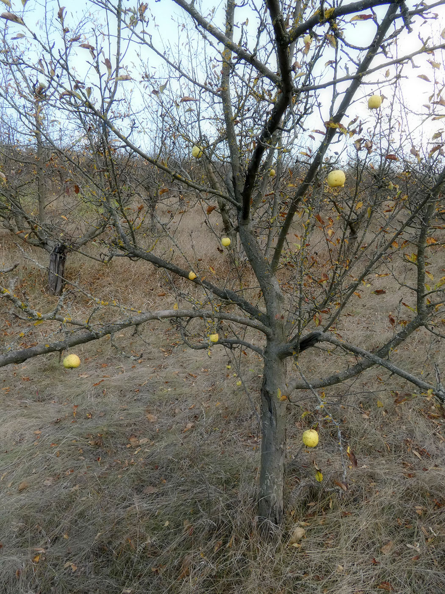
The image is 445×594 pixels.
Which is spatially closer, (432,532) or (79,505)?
(432,532)

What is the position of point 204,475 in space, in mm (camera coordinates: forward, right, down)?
(2848, -147, 1420)

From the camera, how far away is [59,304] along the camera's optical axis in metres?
1.49

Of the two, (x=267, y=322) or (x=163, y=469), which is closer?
(x=267, y=322)

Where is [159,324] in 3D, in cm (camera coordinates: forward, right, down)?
(597, -105, 46)

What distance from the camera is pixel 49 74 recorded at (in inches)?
62.7

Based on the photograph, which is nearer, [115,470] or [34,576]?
[34,576]

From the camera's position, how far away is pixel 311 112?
2195 millimetres

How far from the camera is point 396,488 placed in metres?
2.62

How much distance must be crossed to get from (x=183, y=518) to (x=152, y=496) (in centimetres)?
35

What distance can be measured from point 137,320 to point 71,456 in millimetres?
2376

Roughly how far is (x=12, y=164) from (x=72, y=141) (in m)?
2.39

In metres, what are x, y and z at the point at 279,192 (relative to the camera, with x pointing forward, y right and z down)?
(2.91, 0.47, -0.85)

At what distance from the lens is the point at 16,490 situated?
9.72 feet

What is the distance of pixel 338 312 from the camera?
1640mm

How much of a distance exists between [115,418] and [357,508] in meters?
2.46

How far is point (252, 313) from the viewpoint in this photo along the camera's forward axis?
203 centimetres

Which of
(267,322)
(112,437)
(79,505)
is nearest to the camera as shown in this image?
(267,322)

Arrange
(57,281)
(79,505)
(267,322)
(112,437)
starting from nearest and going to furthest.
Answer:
1. (267,322)
2. (79,505)
3. (112,437)
4. (57,281)

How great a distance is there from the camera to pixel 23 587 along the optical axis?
221cm

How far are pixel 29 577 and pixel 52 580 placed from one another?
0.49ft

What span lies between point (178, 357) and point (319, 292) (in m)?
2.61

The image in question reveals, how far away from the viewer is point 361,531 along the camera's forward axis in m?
2.30
